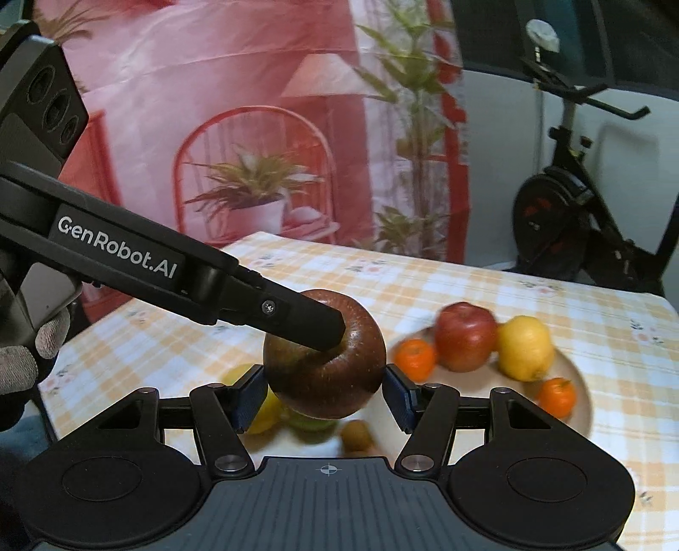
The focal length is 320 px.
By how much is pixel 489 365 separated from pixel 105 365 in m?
0.456

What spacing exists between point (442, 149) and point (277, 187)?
53.3cm

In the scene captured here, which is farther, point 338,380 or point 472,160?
point 472,160

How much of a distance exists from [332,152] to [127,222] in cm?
78.5

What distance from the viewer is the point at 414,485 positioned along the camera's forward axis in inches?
2.00

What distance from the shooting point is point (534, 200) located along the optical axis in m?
1.111

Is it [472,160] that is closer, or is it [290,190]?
[290,190]

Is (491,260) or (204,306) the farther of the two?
(491,260)

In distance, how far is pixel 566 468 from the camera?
0.146ft

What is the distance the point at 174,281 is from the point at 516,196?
5.088 feet

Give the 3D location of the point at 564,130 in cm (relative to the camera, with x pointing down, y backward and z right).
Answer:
(-64.2, -82.5, 91.4)

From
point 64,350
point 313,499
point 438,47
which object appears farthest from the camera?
point 438,47

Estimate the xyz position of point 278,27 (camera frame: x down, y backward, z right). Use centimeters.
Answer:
(-65.3, -54.9, -11.5)

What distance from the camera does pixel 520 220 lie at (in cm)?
123.5

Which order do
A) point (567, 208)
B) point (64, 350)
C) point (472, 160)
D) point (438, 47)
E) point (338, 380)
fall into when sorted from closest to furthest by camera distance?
point (338, 380)
point (64, 350)
point (438, 47)
point (567, 208)
point (472, 160)

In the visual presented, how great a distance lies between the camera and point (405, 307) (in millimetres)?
390

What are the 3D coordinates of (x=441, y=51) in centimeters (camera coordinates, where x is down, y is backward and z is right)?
(-75.8, -70.7, 35.5)

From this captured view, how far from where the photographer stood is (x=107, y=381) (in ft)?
1.029

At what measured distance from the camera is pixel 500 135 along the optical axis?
119.1 centimetres

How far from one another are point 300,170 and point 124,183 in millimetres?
434

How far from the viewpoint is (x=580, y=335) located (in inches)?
11.04

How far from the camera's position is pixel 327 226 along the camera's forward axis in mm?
851

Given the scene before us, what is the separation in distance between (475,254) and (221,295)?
1.606 metres
